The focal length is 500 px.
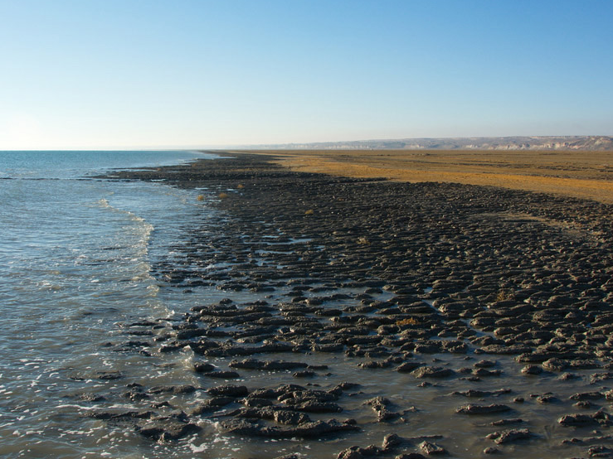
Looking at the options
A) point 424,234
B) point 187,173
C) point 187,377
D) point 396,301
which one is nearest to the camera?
point 187,377

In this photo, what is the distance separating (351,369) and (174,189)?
44.6 m

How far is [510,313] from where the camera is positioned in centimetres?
1261

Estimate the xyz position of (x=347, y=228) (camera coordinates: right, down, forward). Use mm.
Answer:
(2013, -65, 25334)

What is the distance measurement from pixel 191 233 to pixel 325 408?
59.7ft

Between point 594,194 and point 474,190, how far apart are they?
332 inches

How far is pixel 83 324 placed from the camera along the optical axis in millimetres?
11995

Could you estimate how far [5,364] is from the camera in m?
9.70

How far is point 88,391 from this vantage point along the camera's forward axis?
8.64 meters

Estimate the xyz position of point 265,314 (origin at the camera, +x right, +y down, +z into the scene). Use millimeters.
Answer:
(-1026, 2133, 12637)

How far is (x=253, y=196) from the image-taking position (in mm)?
41699

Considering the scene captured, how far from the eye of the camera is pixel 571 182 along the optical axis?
4800cm

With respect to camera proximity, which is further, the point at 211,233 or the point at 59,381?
the point at 211,233

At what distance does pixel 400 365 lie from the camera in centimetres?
969

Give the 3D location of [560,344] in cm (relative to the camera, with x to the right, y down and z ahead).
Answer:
(521, 236, 1069)

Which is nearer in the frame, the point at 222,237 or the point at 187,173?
the point at 222,237

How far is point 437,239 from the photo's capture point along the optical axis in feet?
73.2

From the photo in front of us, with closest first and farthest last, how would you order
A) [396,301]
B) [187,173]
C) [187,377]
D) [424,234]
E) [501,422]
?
1. [501,422]
2. [187,377]
3. [396,301]
4. [424,234]
5. [187,173]

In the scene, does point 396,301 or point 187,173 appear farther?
point 187,173

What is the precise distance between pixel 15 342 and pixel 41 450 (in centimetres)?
476

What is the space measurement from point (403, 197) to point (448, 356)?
28.8 metres

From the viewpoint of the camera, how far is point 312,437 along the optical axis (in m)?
7.26

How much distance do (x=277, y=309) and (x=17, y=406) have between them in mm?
6468
